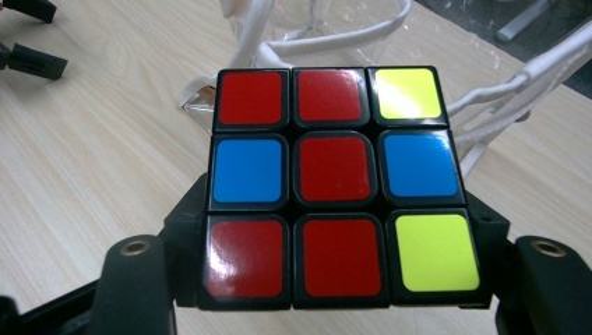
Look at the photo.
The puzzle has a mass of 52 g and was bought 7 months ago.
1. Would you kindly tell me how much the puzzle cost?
I'm sorry, but I can't tell what the puzzle cost from the photo.
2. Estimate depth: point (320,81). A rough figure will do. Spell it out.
seven centimetres
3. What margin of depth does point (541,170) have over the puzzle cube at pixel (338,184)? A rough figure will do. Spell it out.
twenty-four centimetres
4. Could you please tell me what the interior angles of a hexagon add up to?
The interior angles of a hexagon add up to 720 degrees.
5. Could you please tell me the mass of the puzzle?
52 g
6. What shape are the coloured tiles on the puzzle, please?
The coloured tiles are square with slightly rounded corners.
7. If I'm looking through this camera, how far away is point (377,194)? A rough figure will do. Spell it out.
six centimetres
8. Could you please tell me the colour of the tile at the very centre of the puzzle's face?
The tile at the centre is red.
